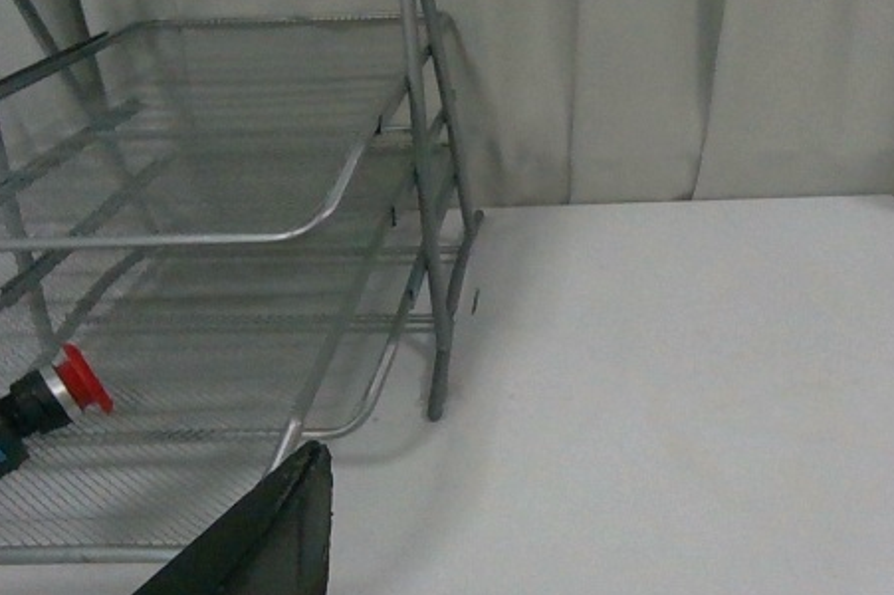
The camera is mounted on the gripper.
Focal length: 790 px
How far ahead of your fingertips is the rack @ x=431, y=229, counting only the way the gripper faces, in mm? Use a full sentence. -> Moving straight along its axis, the tool tip reaches the level of the rack @ x=431, y=229 after 385 mm.
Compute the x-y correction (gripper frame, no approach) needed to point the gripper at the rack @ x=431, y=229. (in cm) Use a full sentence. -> To center the rack @ x=431, y=229 on the tool axis, the gripper moves 9.4 cm left and 16.8 cm down.
